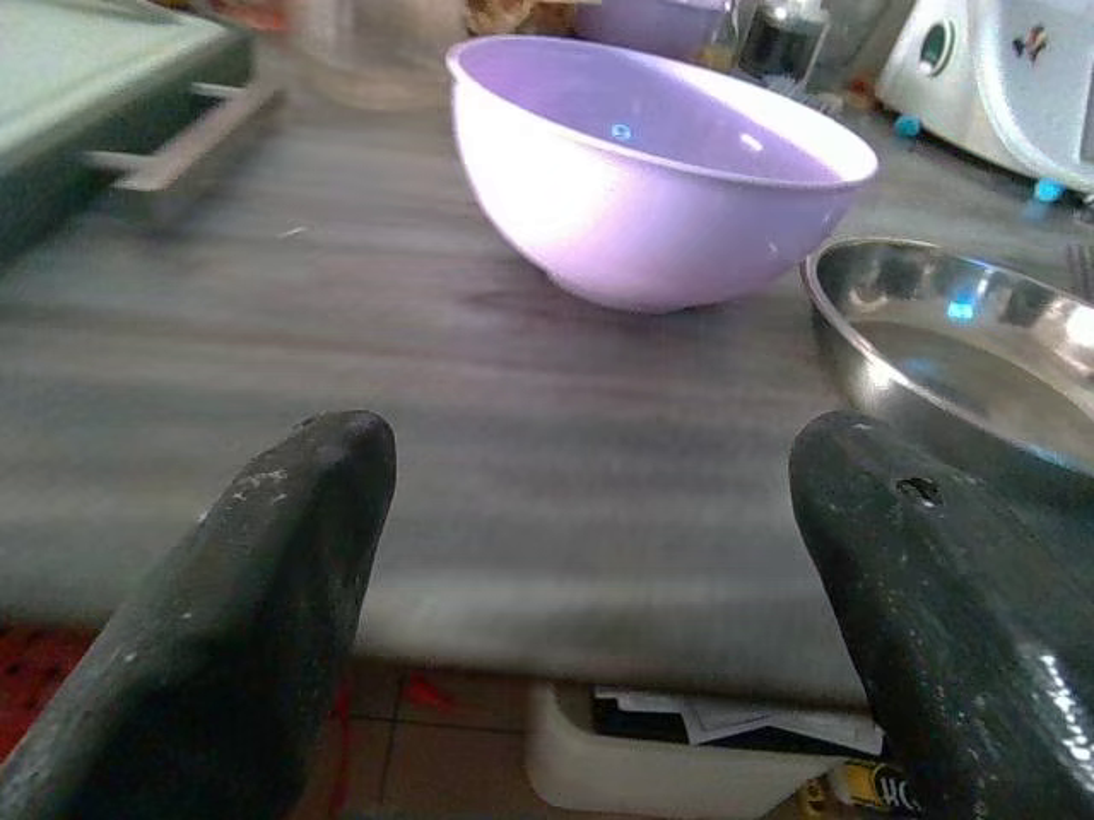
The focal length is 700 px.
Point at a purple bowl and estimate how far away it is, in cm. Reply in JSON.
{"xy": [650, 190], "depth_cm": 18.3}
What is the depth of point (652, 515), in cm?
16.5
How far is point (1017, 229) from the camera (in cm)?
42.3
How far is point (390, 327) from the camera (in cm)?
20.3
